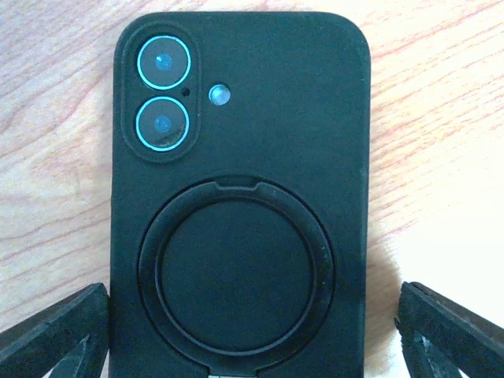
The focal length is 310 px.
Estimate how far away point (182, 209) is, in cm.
8.6
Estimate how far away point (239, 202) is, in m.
0.09
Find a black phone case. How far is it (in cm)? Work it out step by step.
Location: (261, 133)
Opposite edges: (112, 193), (367, 197)
Apparent size = √((367 - 112)² + (197 - 193)²) = 255 px
Physical size ≈ 7.3 cm
Depth = focal length × physical size / apparent size = 310 × 7.3 / 255 = 8.9 cm
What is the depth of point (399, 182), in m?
0.10
